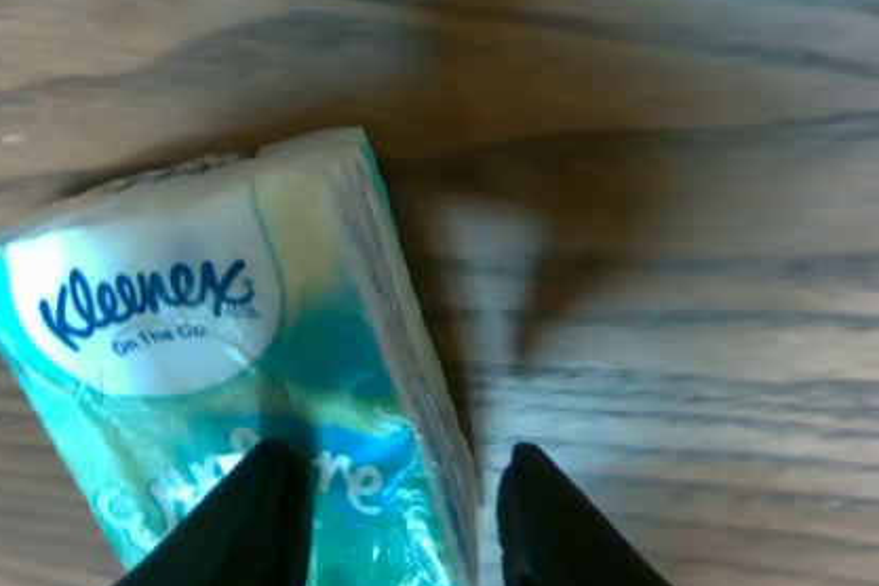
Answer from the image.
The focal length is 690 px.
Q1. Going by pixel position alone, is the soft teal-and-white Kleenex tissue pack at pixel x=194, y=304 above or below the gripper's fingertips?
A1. above

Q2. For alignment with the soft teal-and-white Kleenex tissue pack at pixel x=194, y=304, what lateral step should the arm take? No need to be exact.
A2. left by 0.02 m

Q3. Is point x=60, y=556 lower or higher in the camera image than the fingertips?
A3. lower

